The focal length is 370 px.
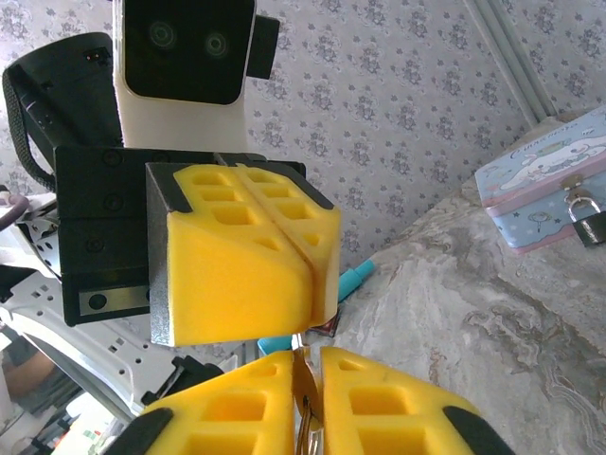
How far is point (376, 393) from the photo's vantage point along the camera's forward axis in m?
0.072

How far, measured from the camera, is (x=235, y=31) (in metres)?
0.114

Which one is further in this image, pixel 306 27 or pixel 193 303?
pixel 306 27

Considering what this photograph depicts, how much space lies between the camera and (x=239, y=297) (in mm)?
75

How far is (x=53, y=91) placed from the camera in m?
0.179

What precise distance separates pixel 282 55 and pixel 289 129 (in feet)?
0.424

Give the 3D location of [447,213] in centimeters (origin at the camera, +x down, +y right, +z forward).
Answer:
(-2.3, 25.2, 65.2)

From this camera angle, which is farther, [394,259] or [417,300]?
[394,259]

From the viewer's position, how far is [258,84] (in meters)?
0.656

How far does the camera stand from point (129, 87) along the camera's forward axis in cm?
11.0

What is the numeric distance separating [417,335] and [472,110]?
49.3 centimetres

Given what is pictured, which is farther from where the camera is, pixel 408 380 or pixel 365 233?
pixel 365 233

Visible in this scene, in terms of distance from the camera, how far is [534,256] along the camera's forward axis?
426 mm

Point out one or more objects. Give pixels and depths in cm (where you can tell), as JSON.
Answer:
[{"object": "pale blue cartoon tin", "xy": [540, 185], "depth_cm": 39.2}, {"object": "thin brass-coloured key", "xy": [305, 392]}, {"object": "padlock", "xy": [592, 227], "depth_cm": 37.5}]

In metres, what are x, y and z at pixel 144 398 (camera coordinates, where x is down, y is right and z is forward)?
(0.172, -0.161, 0.368)

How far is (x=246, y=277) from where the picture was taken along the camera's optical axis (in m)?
0.074

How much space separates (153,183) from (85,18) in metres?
0.679

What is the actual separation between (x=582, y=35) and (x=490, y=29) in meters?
0.162
